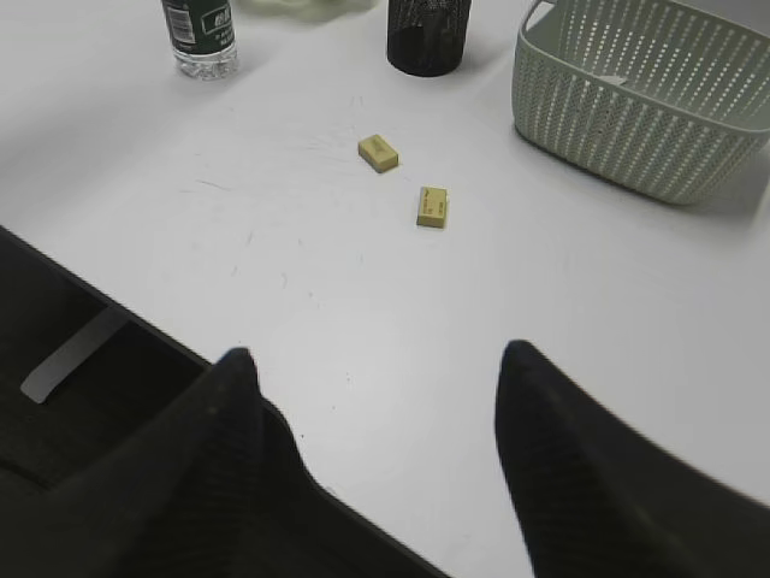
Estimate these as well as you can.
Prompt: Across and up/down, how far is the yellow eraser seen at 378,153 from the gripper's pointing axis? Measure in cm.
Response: right 0.4, down 4.3

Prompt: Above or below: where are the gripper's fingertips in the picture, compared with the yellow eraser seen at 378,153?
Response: below

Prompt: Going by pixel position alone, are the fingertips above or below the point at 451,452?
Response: above

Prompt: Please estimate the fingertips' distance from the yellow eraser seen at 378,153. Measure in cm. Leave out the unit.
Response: 38.6

